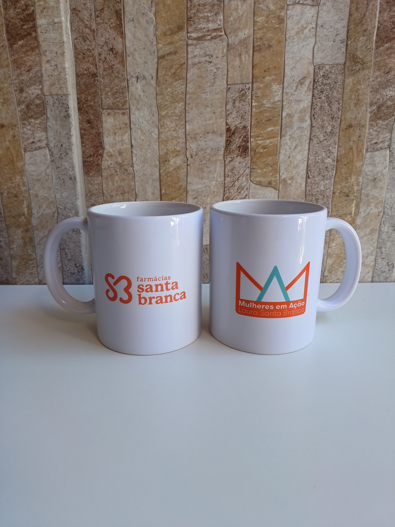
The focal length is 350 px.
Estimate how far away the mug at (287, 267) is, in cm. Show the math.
Edges: (284, 200), (284, 353)
Real span ≈ 11.6 cm
Apparent span = 353 - 200 = 153 px
Distance from the camera = focal length * real span / apparent span = 350 * 11.6 / 153 = 26.5 cm
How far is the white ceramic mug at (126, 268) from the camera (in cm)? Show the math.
Edges: (44, 273), (201, 273)
Real span ≈ 11.8 cm
Apparent span = 201 - 44 = 157 px
Distance from the camera = focal length * real span / apparent span = 350 * 11.8 / 157 = 26.3 cm
